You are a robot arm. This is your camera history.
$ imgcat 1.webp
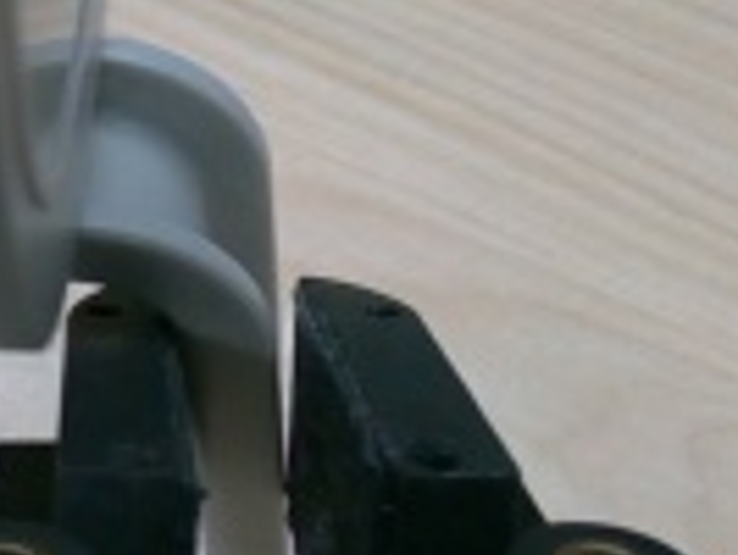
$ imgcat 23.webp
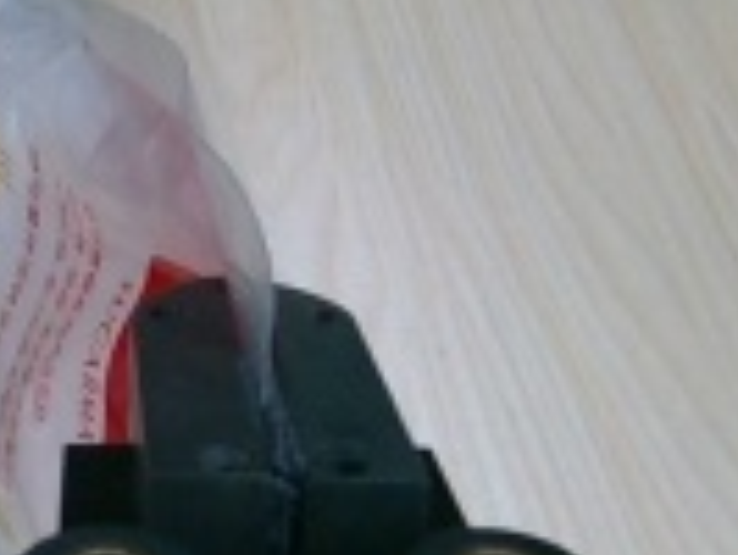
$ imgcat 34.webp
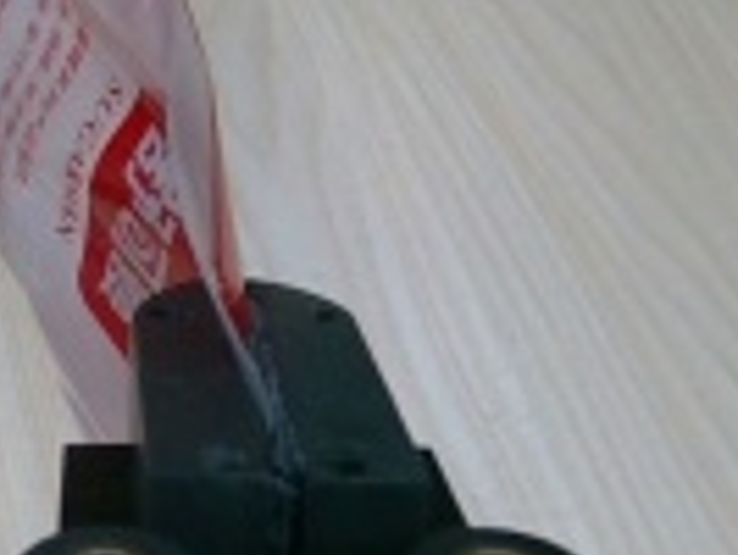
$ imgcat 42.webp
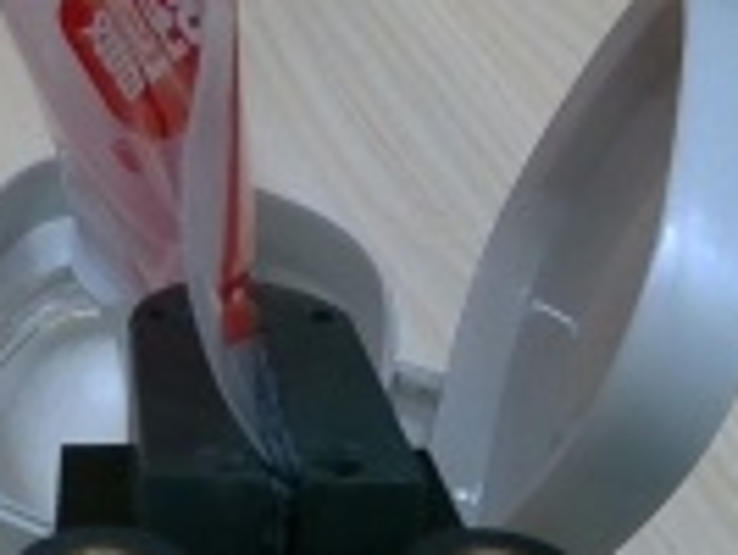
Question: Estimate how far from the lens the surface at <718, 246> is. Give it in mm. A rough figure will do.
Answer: approximately 119 millimeters

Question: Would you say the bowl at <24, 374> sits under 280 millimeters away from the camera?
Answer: yes

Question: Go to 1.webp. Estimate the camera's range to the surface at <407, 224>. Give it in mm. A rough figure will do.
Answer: approximately 216 millimeters

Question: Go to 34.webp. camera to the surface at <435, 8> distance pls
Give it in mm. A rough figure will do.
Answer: approximately 438 millimeters

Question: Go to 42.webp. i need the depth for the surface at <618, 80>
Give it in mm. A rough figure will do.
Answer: approximately 170 millimeters

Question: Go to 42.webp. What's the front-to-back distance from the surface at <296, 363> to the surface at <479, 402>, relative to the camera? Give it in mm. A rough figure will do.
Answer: approximately 89 millimeters

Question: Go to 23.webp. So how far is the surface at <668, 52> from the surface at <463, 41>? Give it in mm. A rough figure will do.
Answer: approximately 88 millimeters

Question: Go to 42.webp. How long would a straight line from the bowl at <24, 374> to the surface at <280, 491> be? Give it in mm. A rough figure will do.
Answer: approximately 126 millimeters

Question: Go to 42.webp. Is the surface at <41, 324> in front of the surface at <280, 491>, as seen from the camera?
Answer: no

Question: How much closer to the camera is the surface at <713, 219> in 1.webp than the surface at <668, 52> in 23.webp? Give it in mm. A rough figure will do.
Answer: 285 millimeters

